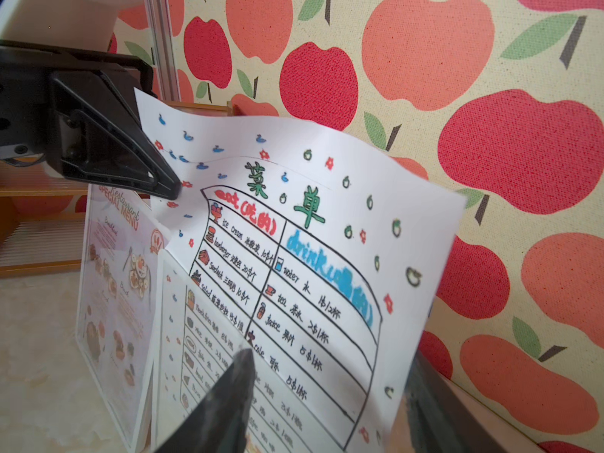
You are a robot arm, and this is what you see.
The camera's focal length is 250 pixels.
Checking the spot at pixel column 96, row 408 against the spot at pixel column 533, row 31, the farther from the camera turns out to be the spot at pixel column 96, row 408.
The direct distance between the spot at pixel column 26, row 202 and the spot at pixel column 96, row 408 works out to 0.53 meters.
From the lens, the spot at pixel column 336, row 158 is about 0.12 meters away.
The distance separating the spot at pixel column 533, row 31 and the spot at pixel column 205, row 33 is roughly 0.66 meters.
